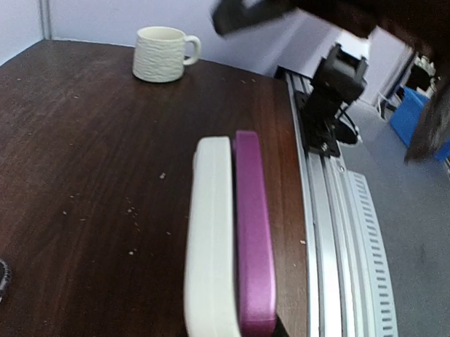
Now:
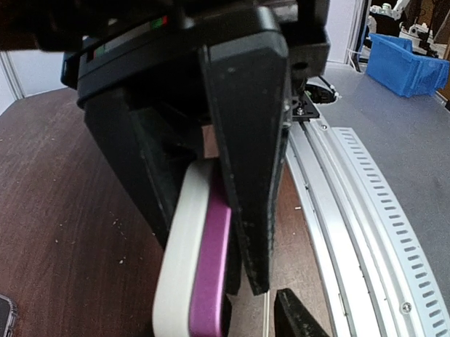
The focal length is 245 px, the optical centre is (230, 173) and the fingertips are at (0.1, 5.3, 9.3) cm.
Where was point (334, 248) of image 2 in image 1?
[324, 286]
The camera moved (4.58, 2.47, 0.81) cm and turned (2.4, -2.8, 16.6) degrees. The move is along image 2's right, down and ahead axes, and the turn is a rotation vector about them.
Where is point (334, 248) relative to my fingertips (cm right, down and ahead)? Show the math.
In image 1: (324, 286)
Lens distortion: too large to triangulate
Depth by eye ≈ 21.7 cm
Right of the camera ≈ 10.1 cm
Down from the camera ≈ 7.2 cm
Offset = (right, down, depth) - fingertips = (10.1, 7.2, 21.7) - (0.1, 5.3, 9.3) = (10.0, 1.9, 12.4) cm
Between the fingers? no
